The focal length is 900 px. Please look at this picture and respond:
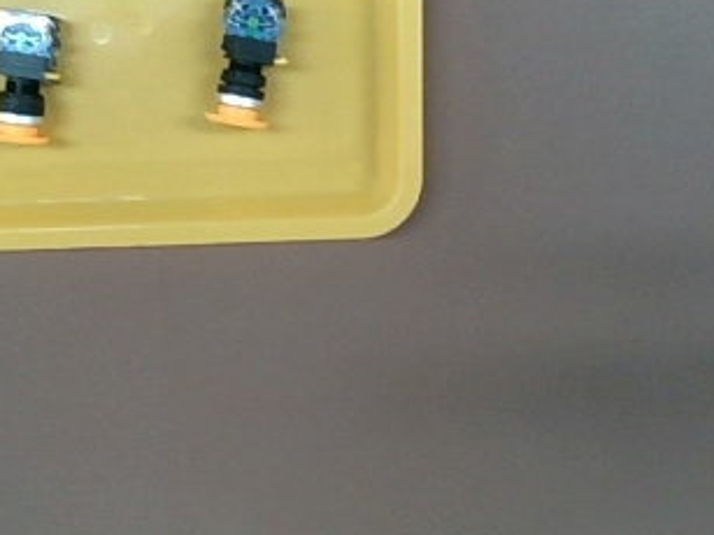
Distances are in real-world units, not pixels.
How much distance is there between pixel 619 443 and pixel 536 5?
0.29m

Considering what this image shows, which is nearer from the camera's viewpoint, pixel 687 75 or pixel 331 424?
pixel 687 75

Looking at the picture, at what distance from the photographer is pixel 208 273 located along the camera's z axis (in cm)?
58.3

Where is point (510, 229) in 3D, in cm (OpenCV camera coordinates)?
(9.6, -2.5, 59.1)

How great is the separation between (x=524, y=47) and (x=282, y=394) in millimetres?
271

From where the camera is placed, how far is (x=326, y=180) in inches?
22.67

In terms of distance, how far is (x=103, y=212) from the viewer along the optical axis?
0.56m

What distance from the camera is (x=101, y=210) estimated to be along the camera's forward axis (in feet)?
1.84

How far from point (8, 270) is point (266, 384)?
18.8 centimetres

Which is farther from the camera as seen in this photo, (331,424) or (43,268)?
(331,424)

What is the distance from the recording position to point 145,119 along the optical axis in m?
0.56

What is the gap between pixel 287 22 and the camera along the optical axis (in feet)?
1.80

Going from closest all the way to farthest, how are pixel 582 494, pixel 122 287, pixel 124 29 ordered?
pixel 124 29, pixel 122 287, pixel 582 494

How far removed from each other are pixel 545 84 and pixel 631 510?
0.30 meters

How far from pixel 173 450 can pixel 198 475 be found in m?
0.03

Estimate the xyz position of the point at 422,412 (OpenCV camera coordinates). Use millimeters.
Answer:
(42, 97, 618)

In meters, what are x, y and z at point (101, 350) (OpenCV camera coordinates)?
(-0.172, 0.055, 0.590)

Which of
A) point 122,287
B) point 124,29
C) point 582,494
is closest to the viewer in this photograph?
point 124,29

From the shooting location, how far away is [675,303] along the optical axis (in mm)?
611

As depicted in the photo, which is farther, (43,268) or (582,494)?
(582,494)

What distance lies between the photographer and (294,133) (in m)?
0.57

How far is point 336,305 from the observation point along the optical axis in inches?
23.42

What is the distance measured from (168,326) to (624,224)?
0.30 m
